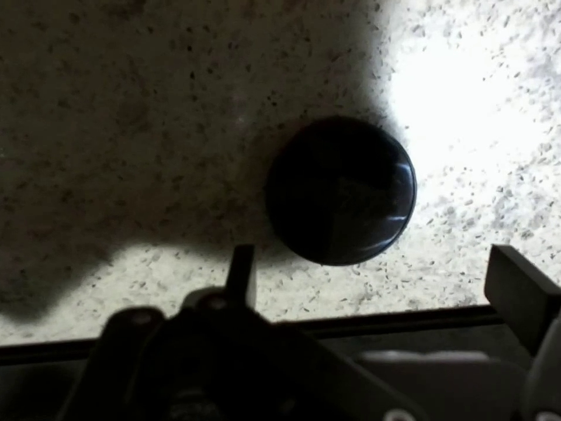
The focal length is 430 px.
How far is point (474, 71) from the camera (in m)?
0.207
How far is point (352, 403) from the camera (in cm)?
7.3
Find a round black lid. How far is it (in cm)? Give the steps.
Pixel: (341, 177)
Endpoints: (292, 249), (389, 135)
Size in the image = √((389 - 292)² + (249 - 135)²) = 150 px
Physical size ≈ 7.5 cm
Distance = focal length · physical size / size in the image = 430 · 7.5 / 150 = 21.5 cm
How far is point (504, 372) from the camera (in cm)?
9.2
